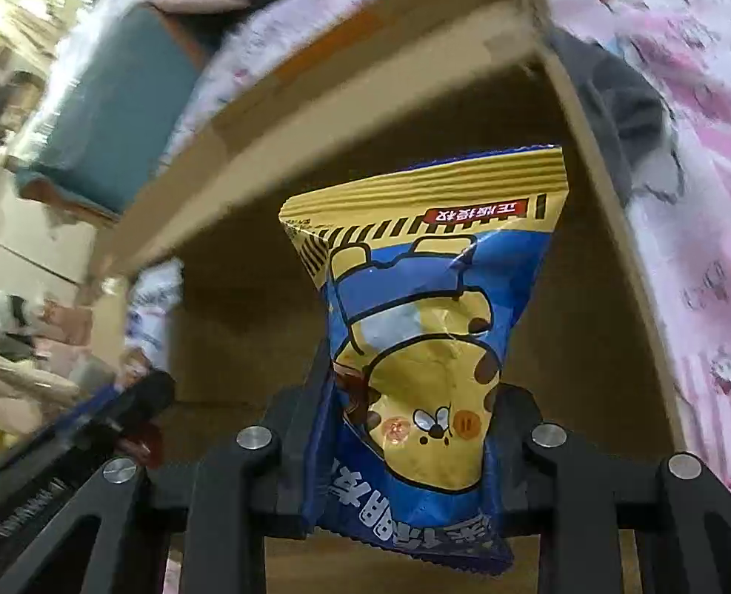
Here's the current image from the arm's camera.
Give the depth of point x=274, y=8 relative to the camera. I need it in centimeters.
I'd say 70.5 cm.
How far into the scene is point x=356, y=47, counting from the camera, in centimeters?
I'd estimate 30.5 cm.
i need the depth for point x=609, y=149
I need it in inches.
Its depth is about 8.1 in.
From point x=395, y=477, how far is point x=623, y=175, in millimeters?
About 202 mm apart.
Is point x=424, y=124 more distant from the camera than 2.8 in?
Yes.
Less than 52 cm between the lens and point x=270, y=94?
Yes.
